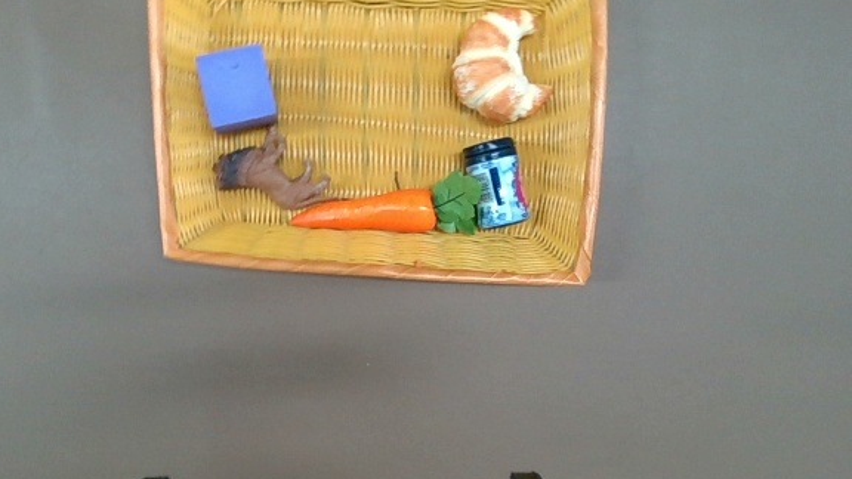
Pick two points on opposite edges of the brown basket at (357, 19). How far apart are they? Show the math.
Actual size ≈ 39.5 cm
Edges: (155, 104), (604, 114)
Size in the image = sqrt((604 - 155)^2 + (114 - 104)^2) = 449 px
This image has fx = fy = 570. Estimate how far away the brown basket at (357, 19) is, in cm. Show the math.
Depth = focal length * actual size / size in the image = 570 * 39.5 / 449 = 50.1 cm
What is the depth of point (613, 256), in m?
0.564
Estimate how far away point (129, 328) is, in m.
0.600
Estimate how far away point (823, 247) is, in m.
0.549
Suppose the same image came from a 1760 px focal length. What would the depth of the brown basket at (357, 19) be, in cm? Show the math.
Depth = focal length * actual size / size in the image = 1760 * 39.5 / 449 = 154.8 cm
